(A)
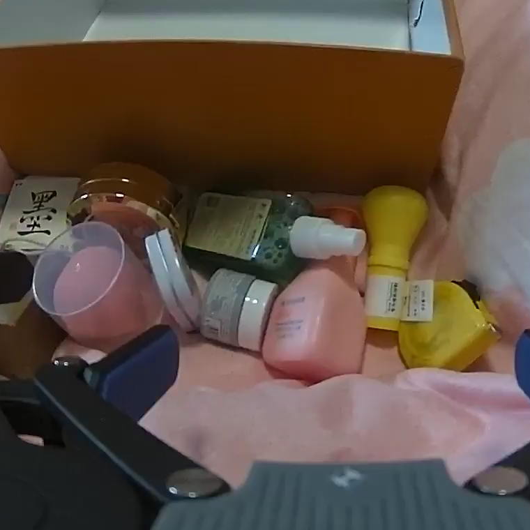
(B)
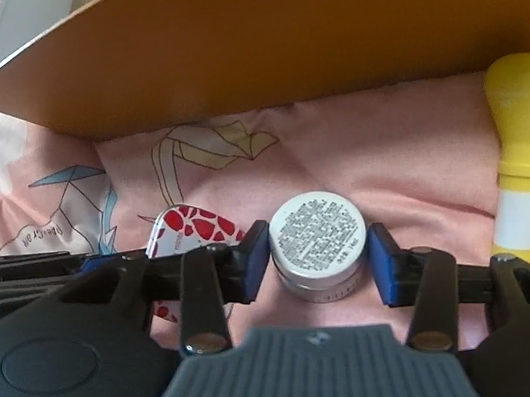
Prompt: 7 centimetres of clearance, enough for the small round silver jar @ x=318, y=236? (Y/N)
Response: Y

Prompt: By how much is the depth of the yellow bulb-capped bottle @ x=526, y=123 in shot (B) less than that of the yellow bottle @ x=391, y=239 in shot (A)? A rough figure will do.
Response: 17 centimetres

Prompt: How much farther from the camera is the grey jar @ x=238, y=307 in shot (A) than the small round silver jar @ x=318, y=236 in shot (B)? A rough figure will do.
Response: 13 centimetres

